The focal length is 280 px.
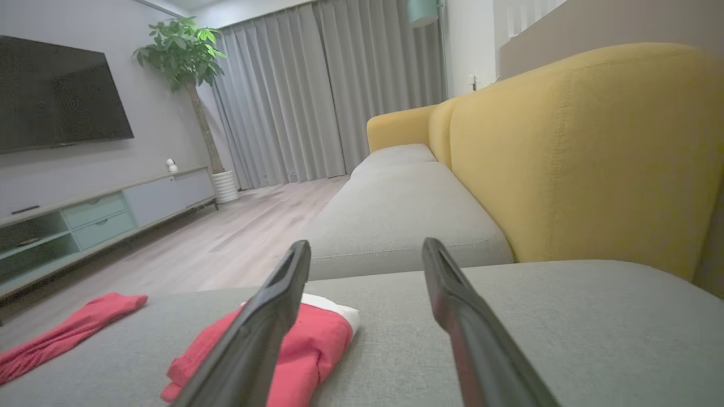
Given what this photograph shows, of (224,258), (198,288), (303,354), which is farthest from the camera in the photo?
(224,258)

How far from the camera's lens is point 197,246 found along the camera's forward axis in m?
2.036

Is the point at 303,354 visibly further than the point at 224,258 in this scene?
No

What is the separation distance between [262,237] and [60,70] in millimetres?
1945

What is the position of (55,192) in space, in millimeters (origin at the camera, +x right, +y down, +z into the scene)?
(-2238, -249, 1931)

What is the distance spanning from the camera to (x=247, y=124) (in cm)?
387.5

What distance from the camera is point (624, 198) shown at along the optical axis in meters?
0.464

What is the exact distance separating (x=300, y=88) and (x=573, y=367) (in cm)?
398.9

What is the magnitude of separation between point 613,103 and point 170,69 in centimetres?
374.4

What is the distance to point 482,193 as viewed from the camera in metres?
0.871

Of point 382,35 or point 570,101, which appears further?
point 382,35

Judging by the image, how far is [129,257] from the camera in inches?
81.00

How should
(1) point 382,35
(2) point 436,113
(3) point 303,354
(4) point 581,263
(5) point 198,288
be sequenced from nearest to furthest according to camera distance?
1. (3) point 303,354
2. (4) point 581,263
3. (5) point 198,288
4. (2) point 436,113
5. (1) point 382,35

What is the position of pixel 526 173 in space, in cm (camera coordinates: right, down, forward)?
(33.2, -10.8, 55.8)

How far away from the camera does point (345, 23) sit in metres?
3.279

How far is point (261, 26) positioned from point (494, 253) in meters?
4.046

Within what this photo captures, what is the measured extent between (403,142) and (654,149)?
8.187 feet

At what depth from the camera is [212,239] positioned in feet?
6.899

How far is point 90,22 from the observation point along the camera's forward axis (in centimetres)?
220.0

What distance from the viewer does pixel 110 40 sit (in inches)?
93.26

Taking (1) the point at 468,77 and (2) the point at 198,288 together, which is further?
(1) the point at 468,77

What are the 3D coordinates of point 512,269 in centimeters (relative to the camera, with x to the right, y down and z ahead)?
(23.7, 6.8, 43.6)

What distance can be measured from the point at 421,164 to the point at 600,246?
1.085m
